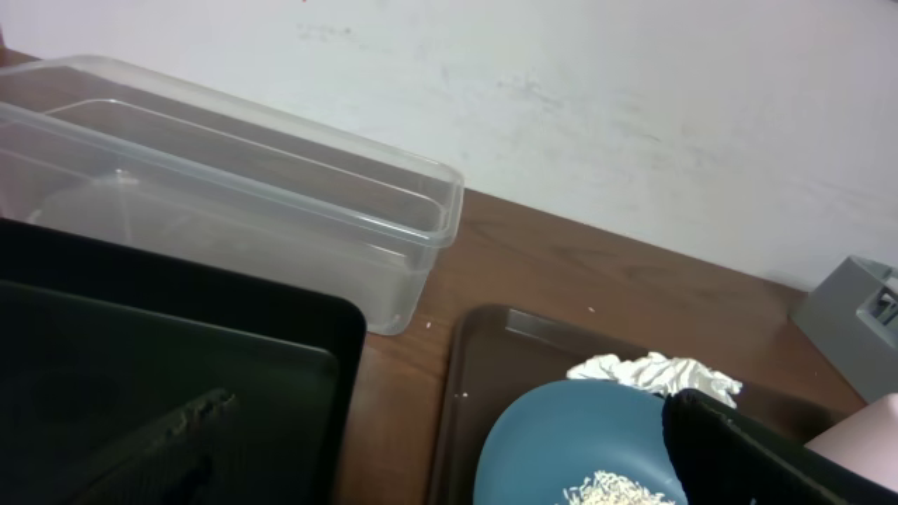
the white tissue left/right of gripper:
Right
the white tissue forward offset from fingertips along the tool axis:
0.21 m
